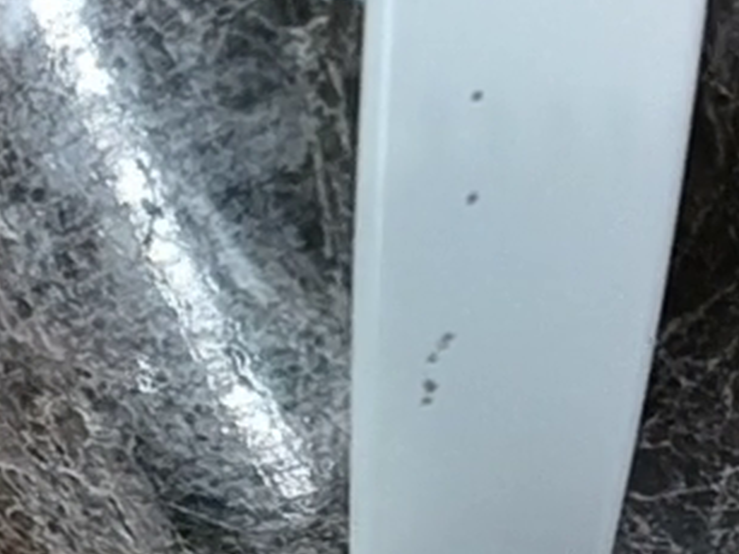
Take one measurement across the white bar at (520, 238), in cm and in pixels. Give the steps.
Actual size: about 2.8 cm
Edges: (358, 226), (667, 250)
Apparent size = sqrt((667 - 358)^2 + (250 - 226)^2) = 310 px
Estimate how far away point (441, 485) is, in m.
0.080
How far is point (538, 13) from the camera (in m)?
0.066
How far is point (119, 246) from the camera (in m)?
0.102
